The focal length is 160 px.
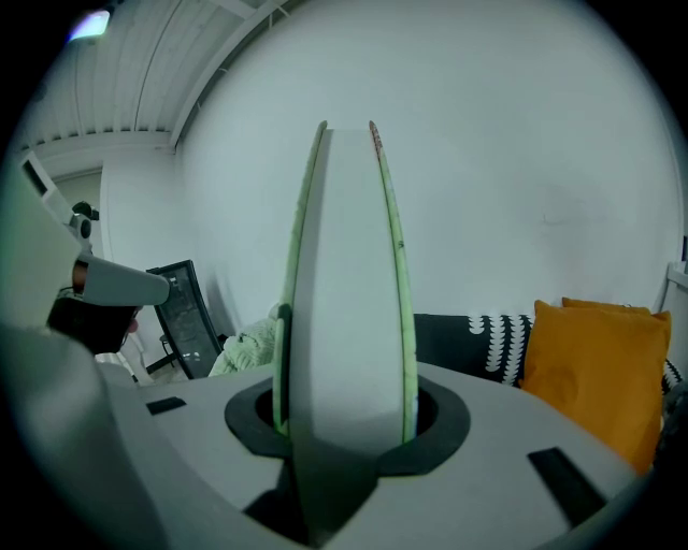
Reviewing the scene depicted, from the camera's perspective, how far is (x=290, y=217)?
70.9 cm

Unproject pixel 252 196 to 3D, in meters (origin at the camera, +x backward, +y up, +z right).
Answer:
(-0.809, 0.449, -0.541)

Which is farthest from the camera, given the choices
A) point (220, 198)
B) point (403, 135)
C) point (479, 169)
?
point (220, 198)

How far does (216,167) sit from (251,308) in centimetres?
117.8

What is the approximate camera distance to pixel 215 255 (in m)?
1.209

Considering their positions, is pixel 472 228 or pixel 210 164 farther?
pixel 210 164

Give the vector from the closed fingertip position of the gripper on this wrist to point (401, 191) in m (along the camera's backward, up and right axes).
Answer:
(-0.366, 0.315, 0.183)

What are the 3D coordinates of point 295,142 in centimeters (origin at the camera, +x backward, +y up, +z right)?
(-60.2, 59.8, -23.2)

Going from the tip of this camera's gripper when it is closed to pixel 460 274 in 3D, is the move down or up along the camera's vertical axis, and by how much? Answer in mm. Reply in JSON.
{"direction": "up", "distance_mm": 51}

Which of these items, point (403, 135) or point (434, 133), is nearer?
point (434, 133)

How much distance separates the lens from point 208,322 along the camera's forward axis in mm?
1006

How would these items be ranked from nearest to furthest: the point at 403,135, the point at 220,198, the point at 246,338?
1. the point at 403,135
2. the point at 246,338
3. the point at 220,198

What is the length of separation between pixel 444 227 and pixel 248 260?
106.1 cm

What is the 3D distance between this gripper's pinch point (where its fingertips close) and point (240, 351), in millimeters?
547

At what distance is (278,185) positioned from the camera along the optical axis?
0.699 metres

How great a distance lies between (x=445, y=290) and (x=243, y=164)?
1.245 m

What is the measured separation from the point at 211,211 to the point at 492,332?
190.3 cm

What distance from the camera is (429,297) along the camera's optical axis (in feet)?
1.671

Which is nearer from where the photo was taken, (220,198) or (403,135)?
(403,135)

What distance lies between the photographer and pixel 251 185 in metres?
0.796

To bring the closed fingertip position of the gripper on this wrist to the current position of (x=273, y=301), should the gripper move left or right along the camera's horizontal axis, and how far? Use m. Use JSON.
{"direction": "left", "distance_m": 0.432}

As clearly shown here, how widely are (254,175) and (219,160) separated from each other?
59.1cm

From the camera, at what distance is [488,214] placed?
14.55 inches

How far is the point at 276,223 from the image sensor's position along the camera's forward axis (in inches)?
30.03

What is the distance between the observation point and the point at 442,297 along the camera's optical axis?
19.22 inches

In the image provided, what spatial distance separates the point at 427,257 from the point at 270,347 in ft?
2.031

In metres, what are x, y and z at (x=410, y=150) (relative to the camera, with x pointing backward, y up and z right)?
(-0.425, 0.391, 0.203)
